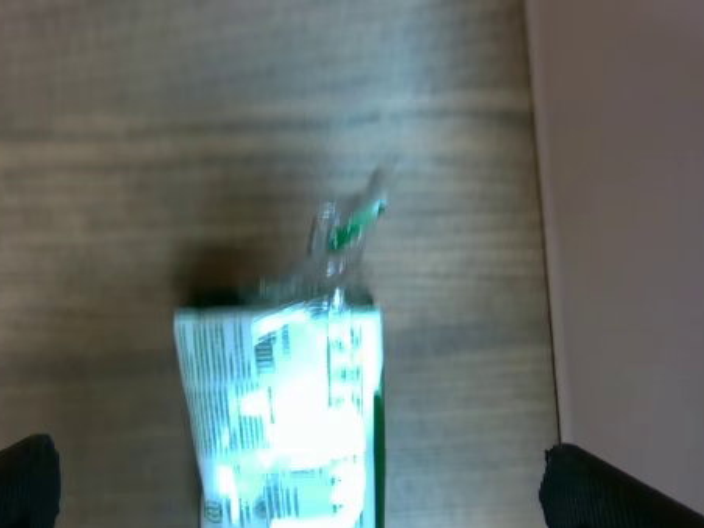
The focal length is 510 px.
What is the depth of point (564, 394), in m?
0.170
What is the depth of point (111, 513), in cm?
17.3
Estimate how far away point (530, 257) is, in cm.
16.3
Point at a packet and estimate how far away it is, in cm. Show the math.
Pixel: (278, 341)
Opposite edges: (179, 363), (381, 366)
Size in the image = √((381 - 179)² + (366 - 363)²) = 202 px
Physical size ≈ 5.5 cm
Depth = focal length × physical size / size in the image = 510 × 5.5 / 202 = 13.9 cm
